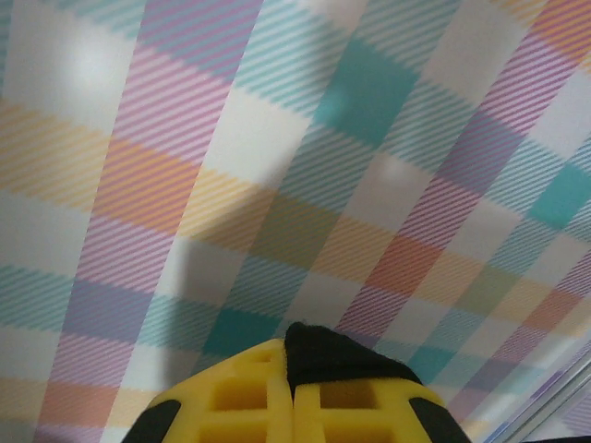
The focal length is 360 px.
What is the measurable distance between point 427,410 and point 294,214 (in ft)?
1.21

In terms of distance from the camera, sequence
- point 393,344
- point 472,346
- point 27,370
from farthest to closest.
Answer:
point 472,346, point 393,344, point 27,370

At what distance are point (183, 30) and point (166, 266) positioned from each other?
0.25 m

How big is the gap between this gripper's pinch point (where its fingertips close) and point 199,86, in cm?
30.2

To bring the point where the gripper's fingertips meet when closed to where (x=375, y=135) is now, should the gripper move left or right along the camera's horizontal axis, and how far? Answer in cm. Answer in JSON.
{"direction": "right", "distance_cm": 9.3}

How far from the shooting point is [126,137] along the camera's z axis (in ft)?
1.12

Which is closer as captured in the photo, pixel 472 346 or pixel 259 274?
pixel 259 274

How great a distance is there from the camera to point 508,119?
16.64 inches

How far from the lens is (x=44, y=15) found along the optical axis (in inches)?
11.15

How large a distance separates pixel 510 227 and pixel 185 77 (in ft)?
1.54

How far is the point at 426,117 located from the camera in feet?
1.31

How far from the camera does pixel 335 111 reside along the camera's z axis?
1.226ft

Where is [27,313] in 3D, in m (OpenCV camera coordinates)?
(-0.302, 0.104, 0.412)

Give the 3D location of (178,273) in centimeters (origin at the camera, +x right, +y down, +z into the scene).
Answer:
(-13.2, 6.0, 43.0)

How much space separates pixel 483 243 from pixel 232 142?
0.38 m

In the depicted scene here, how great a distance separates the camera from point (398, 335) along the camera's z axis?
0.58 m

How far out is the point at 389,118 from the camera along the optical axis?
1.282 ft

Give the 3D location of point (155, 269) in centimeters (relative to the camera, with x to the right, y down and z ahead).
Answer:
(-15.7, 5.5, 42.1)

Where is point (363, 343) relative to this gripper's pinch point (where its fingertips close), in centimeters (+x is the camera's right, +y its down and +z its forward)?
(11.4, 15.5, 47.6)

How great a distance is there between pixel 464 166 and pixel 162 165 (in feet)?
1.15

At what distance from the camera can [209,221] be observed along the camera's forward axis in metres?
0.41

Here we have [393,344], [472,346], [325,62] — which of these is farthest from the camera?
[472,346]

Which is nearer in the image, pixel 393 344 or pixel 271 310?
pixel 271 310

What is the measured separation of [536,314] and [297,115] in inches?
22.48

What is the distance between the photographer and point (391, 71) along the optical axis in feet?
1.20

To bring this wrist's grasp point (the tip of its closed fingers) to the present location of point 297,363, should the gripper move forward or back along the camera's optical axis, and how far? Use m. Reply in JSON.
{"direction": "back", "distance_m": 0.018}

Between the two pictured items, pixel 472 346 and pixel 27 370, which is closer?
pixel 27 370
